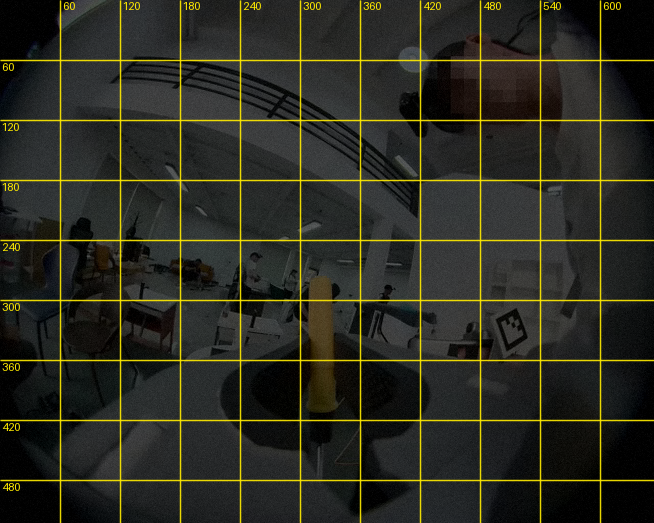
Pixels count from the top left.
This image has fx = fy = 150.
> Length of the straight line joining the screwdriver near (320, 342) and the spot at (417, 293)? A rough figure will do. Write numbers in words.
Two hundred ninety-six centimetres
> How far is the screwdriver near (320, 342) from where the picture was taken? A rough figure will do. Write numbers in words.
Eleven centimetres
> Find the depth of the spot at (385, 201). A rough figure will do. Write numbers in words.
Two hundred thirty-eight centimetres
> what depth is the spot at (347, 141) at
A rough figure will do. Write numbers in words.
Two hundred twenty-four centimetres
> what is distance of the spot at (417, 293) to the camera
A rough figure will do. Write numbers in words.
Two hundred forty-eight centimetres
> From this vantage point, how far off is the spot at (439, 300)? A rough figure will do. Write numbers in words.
Two hundred ten centimetres
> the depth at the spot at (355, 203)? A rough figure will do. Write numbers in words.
Two hundred twenty-two centimetres
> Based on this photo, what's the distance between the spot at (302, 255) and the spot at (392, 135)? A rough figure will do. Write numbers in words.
Four hundred sixty-seven centimetres
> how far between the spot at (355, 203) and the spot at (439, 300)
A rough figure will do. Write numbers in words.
Two hundred six centimetres
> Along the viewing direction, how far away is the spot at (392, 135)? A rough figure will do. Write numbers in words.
Three hundred four centimetres
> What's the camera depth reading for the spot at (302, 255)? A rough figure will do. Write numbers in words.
Five hundred sixty-five centimetres
